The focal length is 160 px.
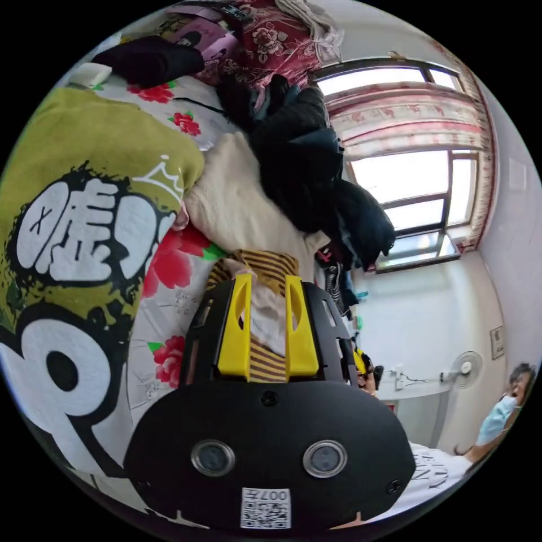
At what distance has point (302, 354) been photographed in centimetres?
6.7

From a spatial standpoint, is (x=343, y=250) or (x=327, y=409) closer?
(x=327, y=409)

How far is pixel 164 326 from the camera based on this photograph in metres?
0.178

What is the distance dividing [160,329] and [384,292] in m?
2.857

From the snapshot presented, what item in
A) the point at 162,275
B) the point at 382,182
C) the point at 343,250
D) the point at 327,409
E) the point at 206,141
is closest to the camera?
the point at 327,409

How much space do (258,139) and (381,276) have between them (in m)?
2.771

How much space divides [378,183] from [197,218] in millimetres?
2336

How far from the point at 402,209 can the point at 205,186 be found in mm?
2749

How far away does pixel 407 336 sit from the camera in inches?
66.93

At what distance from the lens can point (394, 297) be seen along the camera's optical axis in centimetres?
209.4

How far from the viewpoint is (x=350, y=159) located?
1.272 meters

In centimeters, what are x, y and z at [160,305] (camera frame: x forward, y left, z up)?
(17.9, 15.3, -4.0)

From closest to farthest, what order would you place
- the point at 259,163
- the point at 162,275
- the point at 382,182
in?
the point at 162,275 → the point at 259,163 → the point at 382,182

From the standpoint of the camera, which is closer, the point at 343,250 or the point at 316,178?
the point at 316,178

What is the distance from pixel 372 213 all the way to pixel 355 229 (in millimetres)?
93

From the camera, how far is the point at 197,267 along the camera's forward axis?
24.0 cm

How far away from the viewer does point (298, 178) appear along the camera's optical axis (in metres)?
0.415

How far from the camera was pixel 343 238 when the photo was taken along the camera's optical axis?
1.905ft

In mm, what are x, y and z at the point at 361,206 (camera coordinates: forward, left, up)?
(521, -336, 263)

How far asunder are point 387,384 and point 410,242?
2.270 meters

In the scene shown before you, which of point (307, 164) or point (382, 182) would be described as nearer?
point (307, 164)

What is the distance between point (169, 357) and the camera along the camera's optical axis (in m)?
0.171

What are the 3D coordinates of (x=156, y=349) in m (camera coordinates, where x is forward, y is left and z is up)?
(0.160, 0.153, -0.096)
